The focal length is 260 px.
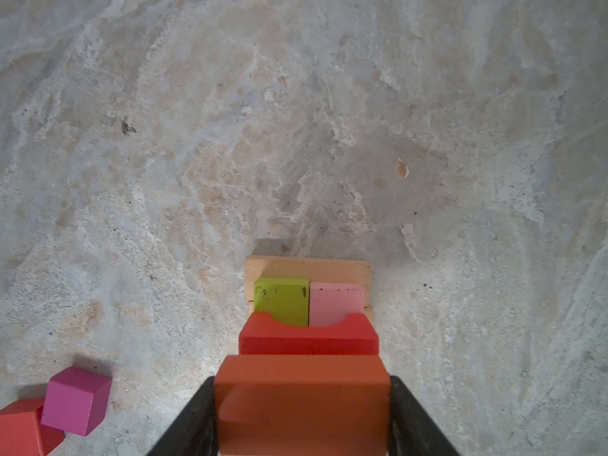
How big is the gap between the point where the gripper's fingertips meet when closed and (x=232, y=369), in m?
0.03

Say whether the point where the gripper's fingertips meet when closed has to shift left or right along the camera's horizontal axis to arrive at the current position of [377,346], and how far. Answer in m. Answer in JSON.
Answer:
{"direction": "right", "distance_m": 0.033}

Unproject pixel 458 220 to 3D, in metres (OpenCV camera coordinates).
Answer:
(0.098, -0.004, 0.163)

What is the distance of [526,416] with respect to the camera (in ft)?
0.54

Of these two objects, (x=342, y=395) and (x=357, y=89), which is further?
(x=357, y=89)

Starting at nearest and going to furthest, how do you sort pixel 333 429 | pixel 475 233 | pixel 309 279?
pixel 333 429
pixel 309 279
pixel 475 233

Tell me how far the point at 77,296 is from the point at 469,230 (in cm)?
26.0

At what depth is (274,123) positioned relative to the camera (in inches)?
6.49

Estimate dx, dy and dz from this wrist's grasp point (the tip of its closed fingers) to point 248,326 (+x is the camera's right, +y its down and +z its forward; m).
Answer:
(-0.025, -0.014, 0.026)

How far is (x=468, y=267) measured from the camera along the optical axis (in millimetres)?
163

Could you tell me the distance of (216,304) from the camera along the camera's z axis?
166 millimetres

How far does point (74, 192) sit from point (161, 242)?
64 millimetres

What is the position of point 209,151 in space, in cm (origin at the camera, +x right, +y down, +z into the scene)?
(-6.0, -4.5, 16.6)

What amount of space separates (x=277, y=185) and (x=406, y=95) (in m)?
0.10

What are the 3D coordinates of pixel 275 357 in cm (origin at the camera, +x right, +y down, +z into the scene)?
(-1.1, 4.6, 9.4)

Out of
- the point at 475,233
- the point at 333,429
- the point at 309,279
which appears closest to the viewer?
the point at 333,429

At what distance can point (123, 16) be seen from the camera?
0.546ft

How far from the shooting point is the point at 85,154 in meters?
0.17

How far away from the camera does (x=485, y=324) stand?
163 mm

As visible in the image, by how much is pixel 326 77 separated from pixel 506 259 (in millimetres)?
156

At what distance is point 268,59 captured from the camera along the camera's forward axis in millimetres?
165

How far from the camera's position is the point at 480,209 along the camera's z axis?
163 millimetres

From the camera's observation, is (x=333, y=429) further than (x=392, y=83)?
No

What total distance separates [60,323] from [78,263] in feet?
0.14

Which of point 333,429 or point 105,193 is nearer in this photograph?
point 333,429

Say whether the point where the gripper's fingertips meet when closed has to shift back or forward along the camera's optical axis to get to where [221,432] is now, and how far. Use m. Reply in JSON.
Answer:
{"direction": "back", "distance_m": 0.027}

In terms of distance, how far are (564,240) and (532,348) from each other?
6.8 centimetres
